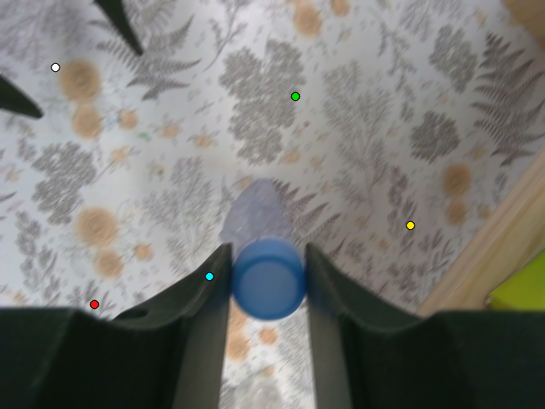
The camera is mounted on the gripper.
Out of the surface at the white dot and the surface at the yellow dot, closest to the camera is the surface at the white dot.
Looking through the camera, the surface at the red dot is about 0.36 m away.
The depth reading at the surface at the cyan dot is 0.10 m.
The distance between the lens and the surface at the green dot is 0.36 m.
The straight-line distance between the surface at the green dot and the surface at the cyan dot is 0.30 m.
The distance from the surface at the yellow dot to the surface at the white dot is 0.42 m.
